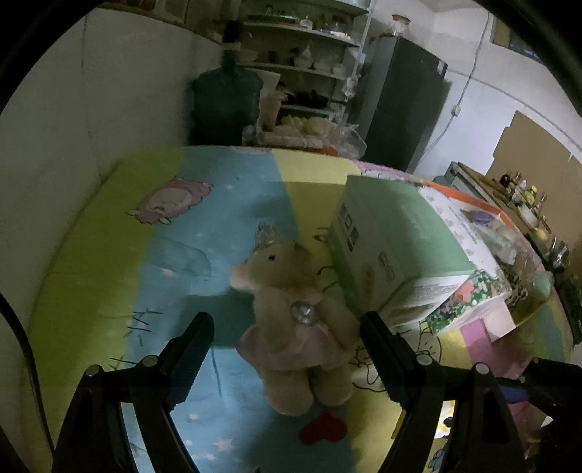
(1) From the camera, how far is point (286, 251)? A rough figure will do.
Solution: 123 millimeters.
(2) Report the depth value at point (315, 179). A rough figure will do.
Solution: 259 millimeters.
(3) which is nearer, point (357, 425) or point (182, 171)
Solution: Point (357, 425).
